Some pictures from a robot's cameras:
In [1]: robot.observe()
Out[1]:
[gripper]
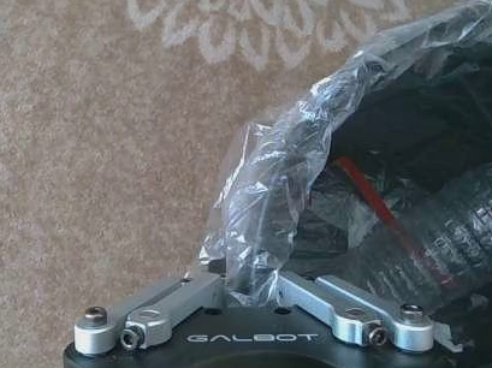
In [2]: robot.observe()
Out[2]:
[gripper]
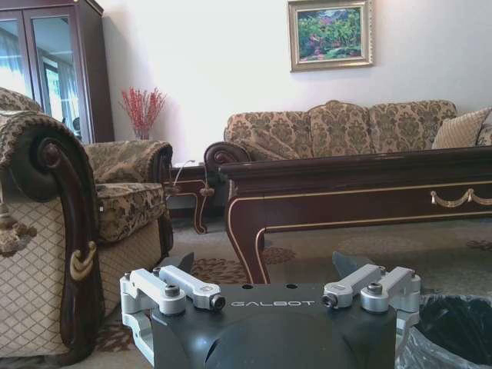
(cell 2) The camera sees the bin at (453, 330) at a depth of 51.2 cm.
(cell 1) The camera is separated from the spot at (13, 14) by 44.8 cm.
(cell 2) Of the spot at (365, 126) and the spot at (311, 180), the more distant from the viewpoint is the spot at (365, 126).
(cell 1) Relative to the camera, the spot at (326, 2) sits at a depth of 53.2 cm.
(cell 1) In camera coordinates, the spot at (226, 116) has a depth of 47.7 cm.
